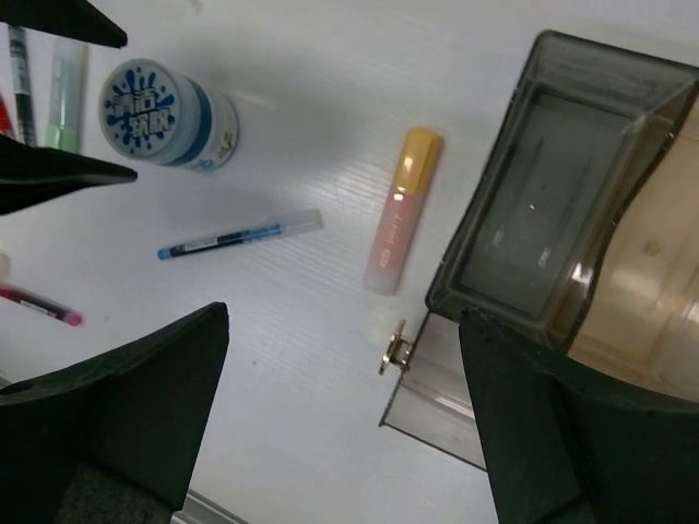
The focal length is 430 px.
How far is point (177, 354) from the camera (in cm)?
10.9
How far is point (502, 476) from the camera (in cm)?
10.5
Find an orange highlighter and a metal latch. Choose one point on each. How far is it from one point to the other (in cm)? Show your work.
Orange highlighter: pixel (402, 210), depth ~ 29.3 cm
Metal latch: pixel (395, 349), depth ~ 28.5 cm
Gap in the image plane ~ 9.4 cm
Depth gap = 29.3 - 28.5 = 0.8 cm
Straight-line distance = sqrt(gap in the image plane**2 + depth gap**2) = sqrt(9.4**2 + 0.8**2) = 9.4 cm
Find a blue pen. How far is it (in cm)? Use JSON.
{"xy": [237, 235], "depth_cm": 33.3}
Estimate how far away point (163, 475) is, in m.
0.10
